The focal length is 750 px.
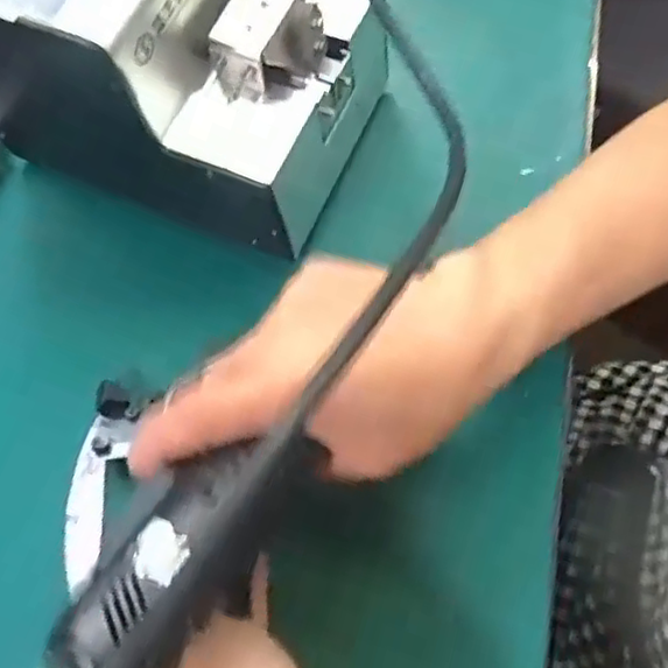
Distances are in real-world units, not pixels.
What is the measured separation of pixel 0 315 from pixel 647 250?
1.045ft

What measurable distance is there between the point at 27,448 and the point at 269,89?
0.22m

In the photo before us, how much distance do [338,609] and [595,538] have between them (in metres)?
0.22

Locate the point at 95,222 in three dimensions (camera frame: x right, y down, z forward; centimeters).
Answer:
(-12.9, -6.1, 39.5)

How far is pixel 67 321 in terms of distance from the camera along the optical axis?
392mm

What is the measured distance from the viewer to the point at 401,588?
1.069 ft

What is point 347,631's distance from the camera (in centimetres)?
31.9

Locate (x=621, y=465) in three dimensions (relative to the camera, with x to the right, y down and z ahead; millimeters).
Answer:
(181, 80, 488)

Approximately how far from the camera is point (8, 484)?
1.255 ft

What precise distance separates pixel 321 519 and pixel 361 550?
21mm

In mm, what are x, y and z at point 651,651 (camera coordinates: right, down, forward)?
(151, 149, 380)

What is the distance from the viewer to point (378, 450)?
0.908ft

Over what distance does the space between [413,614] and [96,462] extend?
0.15m

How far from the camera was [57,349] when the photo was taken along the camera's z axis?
1.282 ft

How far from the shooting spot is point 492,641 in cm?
31.9

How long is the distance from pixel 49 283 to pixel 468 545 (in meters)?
0.25

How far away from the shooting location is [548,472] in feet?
1.11

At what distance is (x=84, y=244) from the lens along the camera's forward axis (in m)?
0.40
